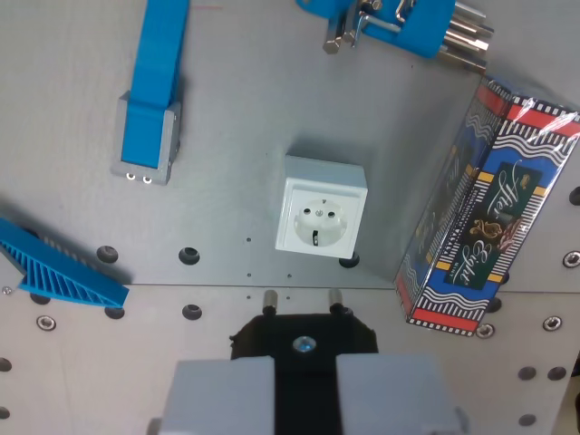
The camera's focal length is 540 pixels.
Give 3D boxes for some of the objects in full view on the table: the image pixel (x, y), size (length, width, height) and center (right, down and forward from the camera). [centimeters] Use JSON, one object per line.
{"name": "white power socket", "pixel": [323, 202], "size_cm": [6.3, 6.0, 4.9], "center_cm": [2.3, -1.0, 42.8]}

